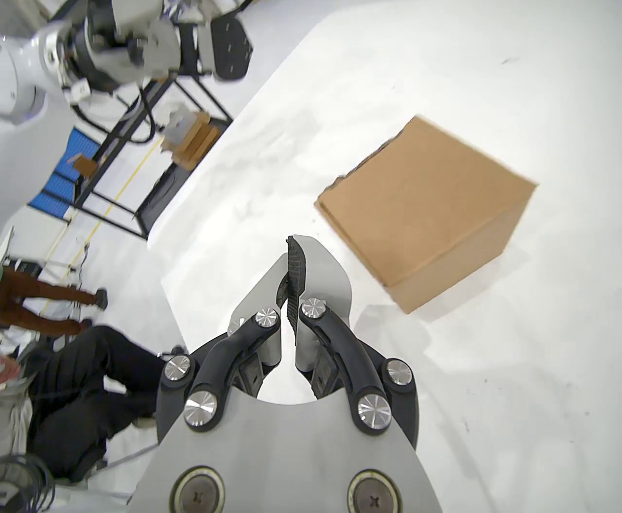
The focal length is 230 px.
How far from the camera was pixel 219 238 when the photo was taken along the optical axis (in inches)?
13.01

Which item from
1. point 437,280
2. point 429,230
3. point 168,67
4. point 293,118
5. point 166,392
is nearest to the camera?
point 166,392

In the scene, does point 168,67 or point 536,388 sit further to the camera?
point 168,67

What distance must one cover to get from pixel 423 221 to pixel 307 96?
1.104ft

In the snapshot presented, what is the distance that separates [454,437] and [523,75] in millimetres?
311

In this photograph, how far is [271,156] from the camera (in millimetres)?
342

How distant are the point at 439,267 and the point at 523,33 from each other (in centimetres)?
30.7

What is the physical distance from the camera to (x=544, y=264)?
14.2cm

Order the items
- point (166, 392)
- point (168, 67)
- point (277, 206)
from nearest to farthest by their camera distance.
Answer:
point (166, 392) → point (168, 67) → point (277, 206)

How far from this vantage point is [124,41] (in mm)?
167

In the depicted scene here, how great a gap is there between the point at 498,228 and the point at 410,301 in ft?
0.212

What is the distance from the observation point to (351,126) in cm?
28.3

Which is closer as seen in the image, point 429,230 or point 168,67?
point 429,230

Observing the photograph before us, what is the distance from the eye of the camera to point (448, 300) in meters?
0.164

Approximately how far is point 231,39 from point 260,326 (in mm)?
278

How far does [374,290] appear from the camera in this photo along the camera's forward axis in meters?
0.195

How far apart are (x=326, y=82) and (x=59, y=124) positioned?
0.344m

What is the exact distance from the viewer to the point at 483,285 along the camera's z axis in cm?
15.7

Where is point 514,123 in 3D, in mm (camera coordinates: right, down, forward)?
(189, -112, 183)

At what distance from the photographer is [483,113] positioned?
202 mm

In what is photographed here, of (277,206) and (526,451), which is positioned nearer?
(526,451)

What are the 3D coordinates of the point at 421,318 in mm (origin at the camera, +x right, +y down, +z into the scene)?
(92, 50, 169)

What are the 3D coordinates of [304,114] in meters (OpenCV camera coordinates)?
(0.011, -0.204, 0.341)
